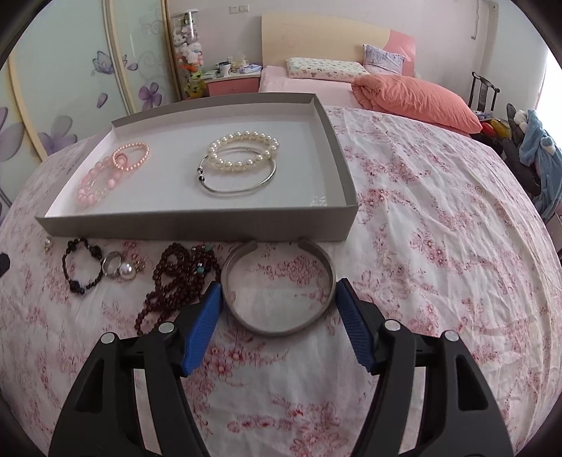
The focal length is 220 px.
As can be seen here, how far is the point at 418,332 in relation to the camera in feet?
0.332

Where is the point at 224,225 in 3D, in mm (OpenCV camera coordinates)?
(-33, -2, 125)

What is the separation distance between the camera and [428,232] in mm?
147

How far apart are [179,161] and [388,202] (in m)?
0.204

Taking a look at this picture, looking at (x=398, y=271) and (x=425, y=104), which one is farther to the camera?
(x=425, y=104)

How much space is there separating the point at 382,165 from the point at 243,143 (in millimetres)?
147

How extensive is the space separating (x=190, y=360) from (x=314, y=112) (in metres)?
0.268

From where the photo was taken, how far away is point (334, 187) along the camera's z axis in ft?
0.535

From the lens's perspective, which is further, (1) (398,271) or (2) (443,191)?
(2) (443,191)

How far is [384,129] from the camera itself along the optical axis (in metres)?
0.254

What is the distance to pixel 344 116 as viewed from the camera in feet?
0.884

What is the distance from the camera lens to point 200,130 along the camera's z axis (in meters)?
0.240

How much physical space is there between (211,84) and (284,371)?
1948mm

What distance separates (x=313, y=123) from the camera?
9.26 inches

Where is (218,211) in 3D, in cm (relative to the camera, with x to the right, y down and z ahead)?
(-3.4, -0.9, 11.5)

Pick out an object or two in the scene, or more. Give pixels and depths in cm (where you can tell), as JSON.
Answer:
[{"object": "pearl earring", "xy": [127, 271], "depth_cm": 11.9}, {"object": "wide silver cuff", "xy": [278, 285], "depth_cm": 12.5}, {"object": "grey shallow box", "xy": [197, 227], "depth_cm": 12.7}, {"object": "white pearl bracelet", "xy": [242, 151]}, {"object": "thin silver bangle", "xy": [239, 186]}, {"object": "black bead bracelet", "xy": [79, 265]}]

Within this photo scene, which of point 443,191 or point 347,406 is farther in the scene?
point 443,191

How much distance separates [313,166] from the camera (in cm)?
19.0
